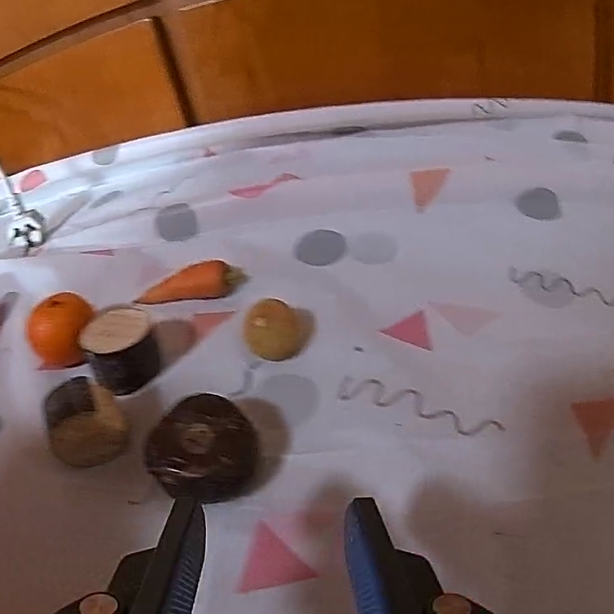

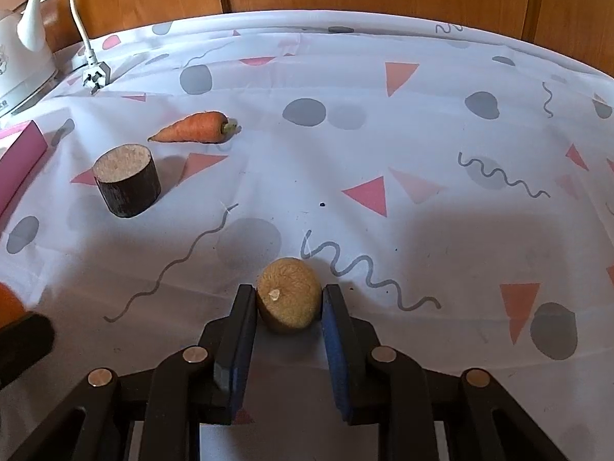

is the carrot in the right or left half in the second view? Left.
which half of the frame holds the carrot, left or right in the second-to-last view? Left.
